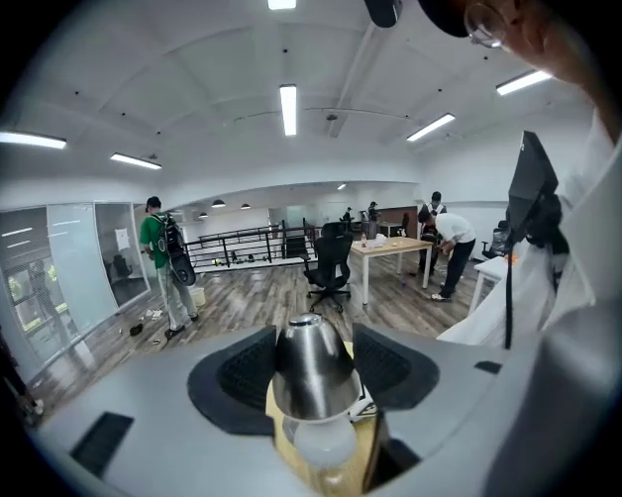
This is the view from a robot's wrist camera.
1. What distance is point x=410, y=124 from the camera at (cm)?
257.4
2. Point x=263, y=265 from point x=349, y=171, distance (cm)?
342.6
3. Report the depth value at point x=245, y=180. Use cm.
346.3
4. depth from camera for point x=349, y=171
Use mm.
3649
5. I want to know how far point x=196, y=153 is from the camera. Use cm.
307.2
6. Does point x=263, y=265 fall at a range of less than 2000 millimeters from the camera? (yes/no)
No
